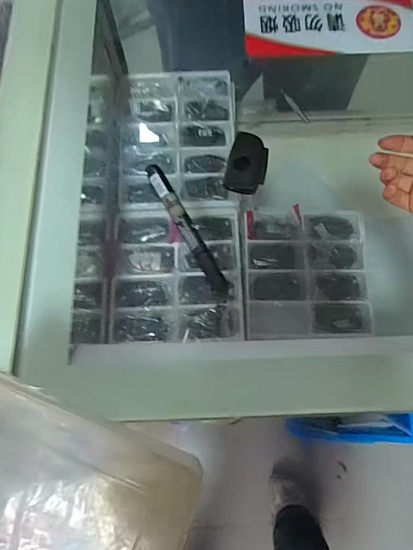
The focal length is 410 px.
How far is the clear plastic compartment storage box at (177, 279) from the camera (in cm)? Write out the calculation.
Edges: (160, 210), (160, 342)
Actual span across the view ≈ 17.8 cm
Span in pixels = 342 − 210 = 132 px
Distance from the camera = focal length × actual span / span in pixels = 410 × 17.8 / 132 = 55.3 cm
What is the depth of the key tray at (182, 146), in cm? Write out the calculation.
Edges: (185, 71), (185, 202)
Actual span across the view ≈ 19.6 cm
Span in pixels = 202 − 71 = 131 px
Distance from the camera = focal length × actual span / span in pixels = 410 × 19.6 / 131 = 61.3 cm
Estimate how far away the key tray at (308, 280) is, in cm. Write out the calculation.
Edges: (297, 204), (297, 338)
Actual span across the view ≈ 19.2 cm
Span in pixels = 338 − 204 = 134 px
Distance from the camera = focal length × actual span / span in pixels = 410 × 19.2 / 134 = 58.7 cm
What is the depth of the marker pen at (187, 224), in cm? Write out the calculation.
Edges: (149, 164), (226, 297)
Actual span across the view ≈ 14.4 cm
Span in pixels = √((226 − 149)² + (297 − 164)²) = 154 px
Distance from the camera = focal length × actual span / span in pixels = 410 × 14.4 / 154 = 38.3 cm
